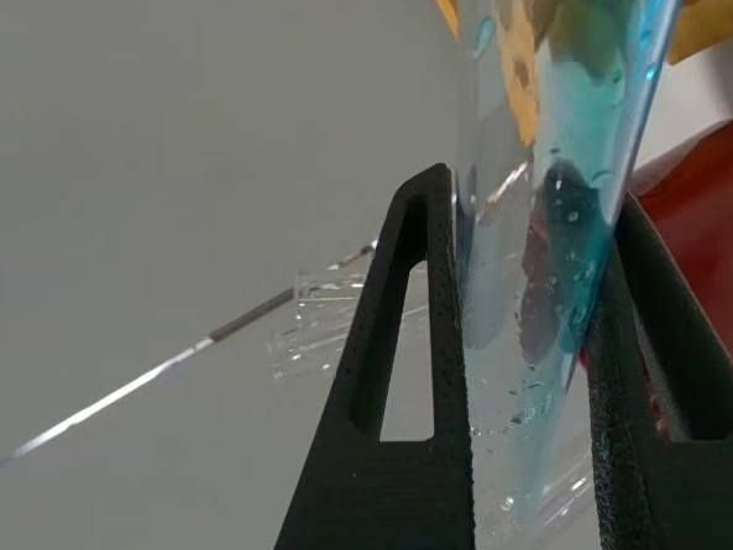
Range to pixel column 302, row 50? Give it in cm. 40 centimetres
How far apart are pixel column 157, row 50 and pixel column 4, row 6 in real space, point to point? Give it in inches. 3 inches
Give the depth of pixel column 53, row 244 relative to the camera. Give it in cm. 39 centimetres
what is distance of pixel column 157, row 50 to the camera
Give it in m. 0.39 metres
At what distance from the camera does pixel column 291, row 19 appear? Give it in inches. 16 inches
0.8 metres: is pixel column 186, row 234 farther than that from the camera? no
